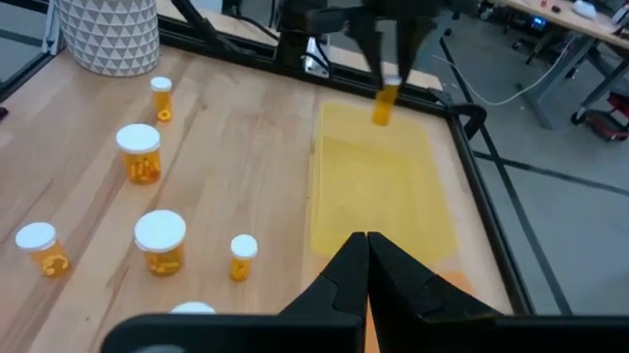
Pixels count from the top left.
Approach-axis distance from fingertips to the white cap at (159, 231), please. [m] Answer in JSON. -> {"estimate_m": 0.187}
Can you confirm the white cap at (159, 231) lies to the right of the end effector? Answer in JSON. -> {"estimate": false}
